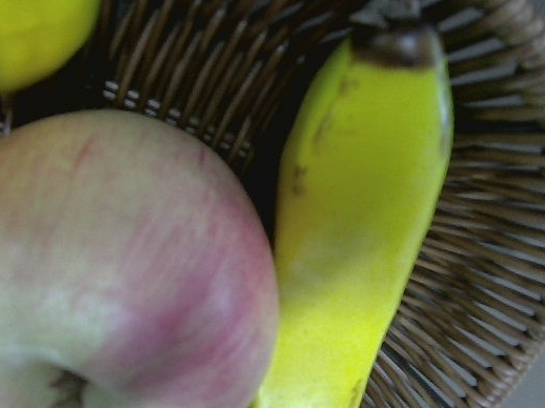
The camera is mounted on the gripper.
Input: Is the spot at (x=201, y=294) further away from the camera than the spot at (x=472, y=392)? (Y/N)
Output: N.
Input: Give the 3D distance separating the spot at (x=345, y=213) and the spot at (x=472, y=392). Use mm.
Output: 94
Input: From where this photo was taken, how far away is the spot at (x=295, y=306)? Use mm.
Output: 121
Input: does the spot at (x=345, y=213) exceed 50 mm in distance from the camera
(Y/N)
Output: Y.
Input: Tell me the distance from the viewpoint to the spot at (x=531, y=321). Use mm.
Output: 147
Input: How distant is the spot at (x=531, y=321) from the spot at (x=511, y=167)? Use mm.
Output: 47
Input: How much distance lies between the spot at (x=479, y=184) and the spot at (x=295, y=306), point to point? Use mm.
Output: 68
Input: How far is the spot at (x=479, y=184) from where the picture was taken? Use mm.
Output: 146
